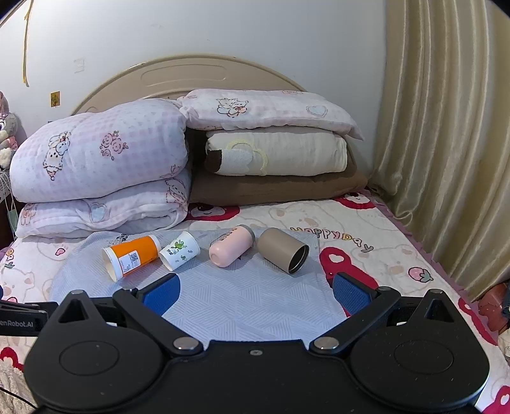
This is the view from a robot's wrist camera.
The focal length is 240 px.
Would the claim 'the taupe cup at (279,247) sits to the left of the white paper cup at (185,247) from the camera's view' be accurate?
No
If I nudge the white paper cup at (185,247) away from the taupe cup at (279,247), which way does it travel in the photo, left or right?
Left
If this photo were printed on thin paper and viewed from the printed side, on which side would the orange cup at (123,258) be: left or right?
Left
